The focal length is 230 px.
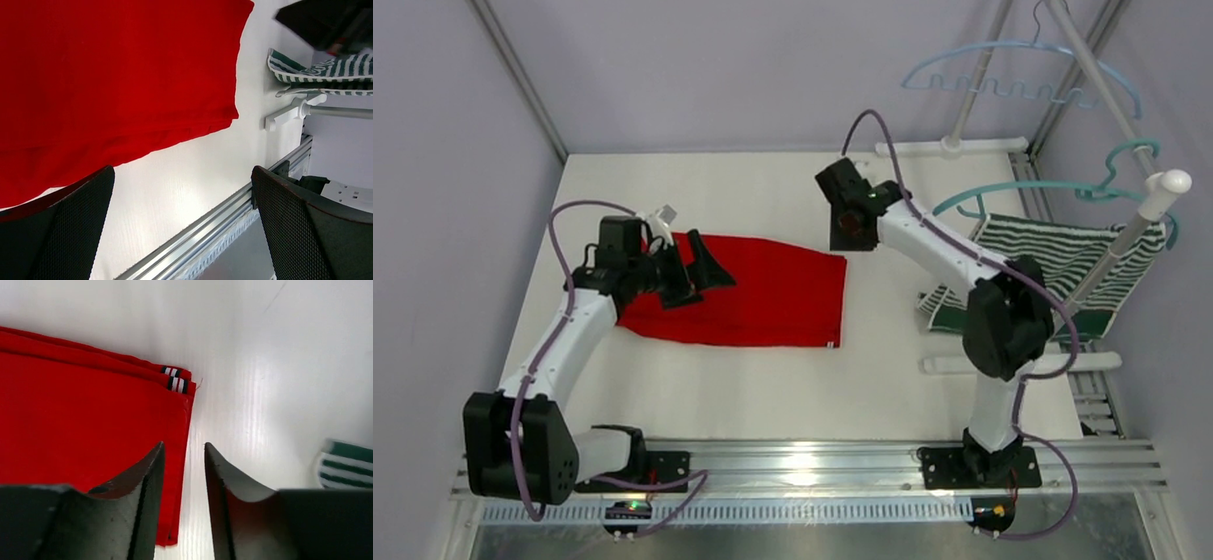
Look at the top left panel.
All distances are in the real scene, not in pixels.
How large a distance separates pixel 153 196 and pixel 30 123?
19.1 centimetres

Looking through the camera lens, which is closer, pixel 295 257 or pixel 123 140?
pixel 295 257

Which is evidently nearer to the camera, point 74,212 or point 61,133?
point 74,212

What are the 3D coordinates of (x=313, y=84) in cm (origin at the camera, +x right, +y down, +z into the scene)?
(25.0, -11.3, 44.9)

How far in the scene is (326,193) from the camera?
1.648 ft

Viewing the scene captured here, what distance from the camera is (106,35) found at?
21.3 cm

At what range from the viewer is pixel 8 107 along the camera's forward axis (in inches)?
6.89

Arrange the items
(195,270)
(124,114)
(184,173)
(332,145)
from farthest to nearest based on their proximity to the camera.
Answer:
(332,145), (195,270), (184,173), (124,114)

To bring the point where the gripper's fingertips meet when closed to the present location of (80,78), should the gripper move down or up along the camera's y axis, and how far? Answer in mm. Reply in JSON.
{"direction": "up", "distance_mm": 74}

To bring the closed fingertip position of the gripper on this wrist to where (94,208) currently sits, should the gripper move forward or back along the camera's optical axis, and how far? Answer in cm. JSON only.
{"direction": "back", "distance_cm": 3.3}

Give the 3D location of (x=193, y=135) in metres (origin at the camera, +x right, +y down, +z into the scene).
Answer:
(0.009, -0.008, 0.330)

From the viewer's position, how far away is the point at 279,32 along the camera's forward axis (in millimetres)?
486

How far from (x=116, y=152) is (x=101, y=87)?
73mm

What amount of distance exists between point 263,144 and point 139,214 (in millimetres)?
354

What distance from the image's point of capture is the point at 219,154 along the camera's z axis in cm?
42.8

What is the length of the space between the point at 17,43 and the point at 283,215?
0.214 m

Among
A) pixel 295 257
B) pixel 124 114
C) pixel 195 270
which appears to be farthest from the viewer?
pixel 195 270

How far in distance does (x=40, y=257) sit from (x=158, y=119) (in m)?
0.211

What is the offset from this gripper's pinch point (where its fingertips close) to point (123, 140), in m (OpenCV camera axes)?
(-0.067, -0.020, 0.105)

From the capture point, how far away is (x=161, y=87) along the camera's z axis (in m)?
0.266

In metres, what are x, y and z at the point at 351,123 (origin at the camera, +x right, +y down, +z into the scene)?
(0.529, -0.058, 0.728)

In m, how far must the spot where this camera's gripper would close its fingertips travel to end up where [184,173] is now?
0.223

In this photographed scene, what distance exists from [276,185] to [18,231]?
10.3 cm

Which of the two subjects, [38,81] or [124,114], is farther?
[124,114]

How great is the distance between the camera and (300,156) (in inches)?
30.20

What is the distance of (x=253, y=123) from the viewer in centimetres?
49.3

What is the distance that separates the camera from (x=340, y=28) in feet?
0.795
